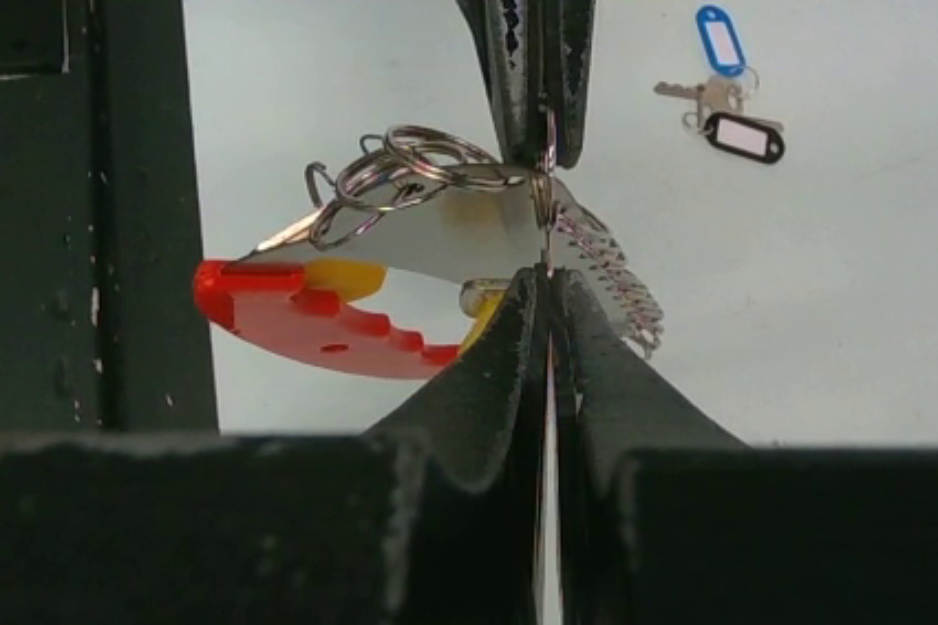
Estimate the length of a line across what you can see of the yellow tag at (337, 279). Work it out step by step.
True span ≈ 1.6 cm
Endpoints: (306, 276), (381, 285)
Span in pixels = √((381 - 306)² + (285 - 276)²) = 76 px
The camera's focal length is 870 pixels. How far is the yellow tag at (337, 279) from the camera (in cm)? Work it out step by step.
Depth = focal length × true span / span in pixels = 870 × 1.6 / 76 = 18.3 cm
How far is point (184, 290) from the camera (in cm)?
36.6
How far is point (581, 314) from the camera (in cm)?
11.7
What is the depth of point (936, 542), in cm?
3.2
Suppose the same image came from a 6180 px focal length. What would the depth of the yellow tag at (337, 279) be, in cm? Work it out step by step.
Depth = focal length × true span / span in pixels = 6180 × 1.6 / 76 = 130.1 cm
